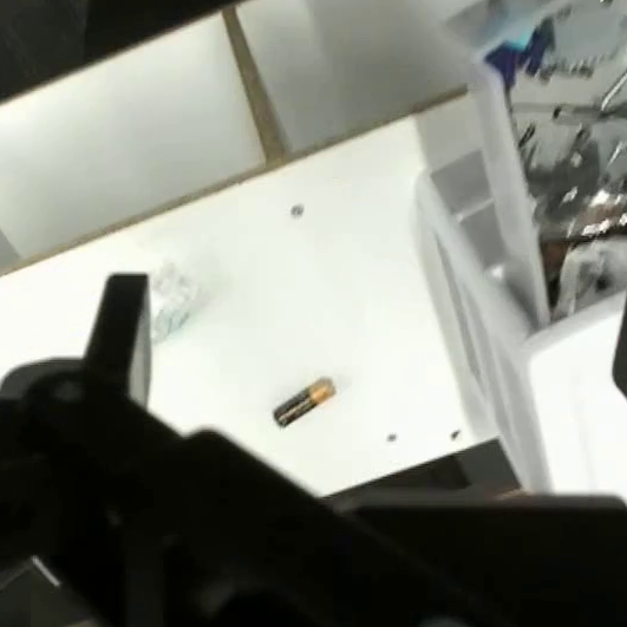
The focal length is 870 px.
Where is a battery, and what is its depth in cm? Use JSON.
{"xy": [304, 400], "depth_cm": 58.9}
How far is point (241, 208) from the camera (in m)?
0.522
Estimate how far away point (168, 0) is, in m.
0.944
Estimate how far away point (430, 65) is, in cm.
77.6
